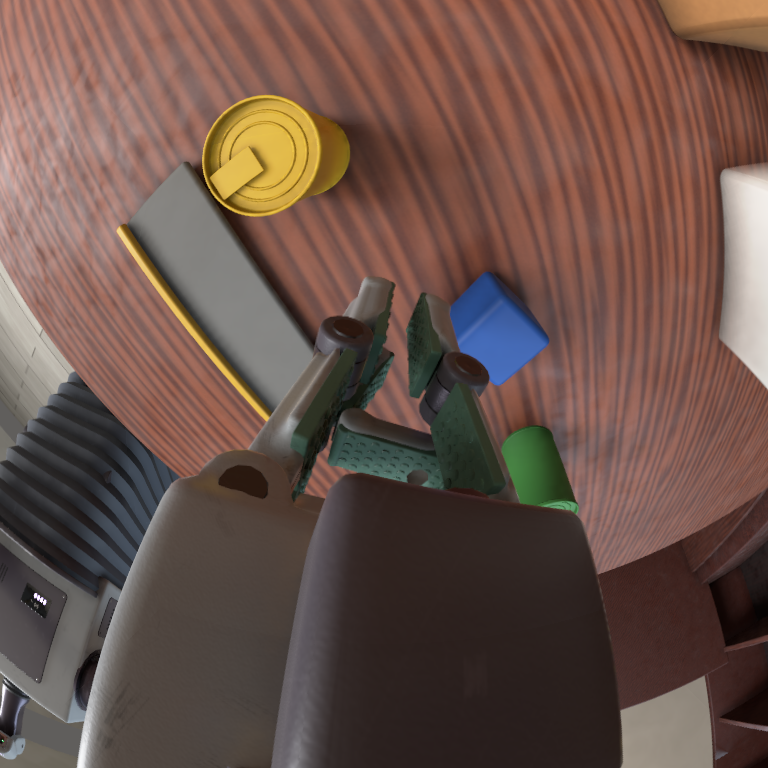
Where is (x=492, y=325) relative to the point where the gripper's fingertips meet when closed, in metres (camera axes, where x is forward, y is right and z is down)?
(0.051, 0.062, -0.023)

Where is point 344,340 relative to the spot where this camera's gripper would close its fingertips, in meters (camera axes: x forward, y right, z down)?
(-0.049, -0.012, 0.000)

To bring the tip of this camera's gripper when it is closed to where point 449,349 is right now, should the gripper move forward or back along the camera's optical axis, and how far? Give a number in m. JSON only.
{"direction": "back", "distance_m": 0.031}

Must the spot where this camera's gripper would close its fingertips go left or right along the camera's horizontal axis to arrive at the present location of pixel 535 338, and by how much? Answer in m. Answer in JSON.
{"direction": "right", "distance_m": 0.092}

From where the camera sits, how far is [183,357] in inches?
10.81

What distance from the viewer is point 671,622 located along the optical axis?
88.0cm

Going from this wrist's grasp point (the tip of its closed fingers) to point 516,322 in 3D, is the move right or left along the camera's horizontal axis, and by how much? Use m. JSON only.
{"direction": "right", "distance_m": 0.077}

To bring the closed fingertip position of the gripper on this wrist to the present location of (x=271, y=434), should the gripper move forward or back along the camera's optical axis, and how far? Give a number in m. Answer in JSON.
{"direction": "back", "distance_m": 0.072}

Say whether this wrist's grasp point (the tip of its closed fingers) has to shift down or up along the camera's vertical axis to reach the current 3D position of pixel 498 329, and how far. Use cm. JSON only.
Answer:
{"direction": "up", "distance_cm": 2.1}

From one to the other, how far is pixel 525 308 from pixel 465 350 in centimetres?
5.3

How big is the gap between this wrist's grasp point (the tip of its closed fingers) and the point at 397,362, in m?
0.132

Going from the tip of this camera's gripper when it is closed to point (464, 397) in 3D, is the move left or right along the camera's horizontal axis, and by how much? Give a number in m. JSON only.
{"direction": "right", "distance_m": 0.020}

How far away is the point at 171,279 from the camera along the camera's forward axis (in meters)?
0.213

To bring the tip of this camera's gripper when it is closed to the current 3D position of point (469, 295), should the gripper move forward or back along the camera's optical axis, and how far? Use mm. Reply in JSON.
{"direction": "forward", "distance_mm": 77}

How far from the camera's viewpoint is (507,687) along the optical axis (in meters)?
0.017

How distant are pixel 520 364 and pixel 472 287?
0.062 metres

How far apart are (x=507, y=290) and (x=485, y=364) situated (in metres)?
0.051

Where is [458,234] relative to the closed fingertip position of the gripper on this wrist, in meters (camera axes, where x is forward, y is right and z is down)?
(0.065, 0.048, -0.087)

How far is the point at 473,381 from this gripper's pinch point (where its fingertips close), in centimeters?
5.1

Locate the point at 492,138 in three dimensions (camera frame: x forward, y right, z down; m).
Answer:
(0.157, 0.067, -0.151)
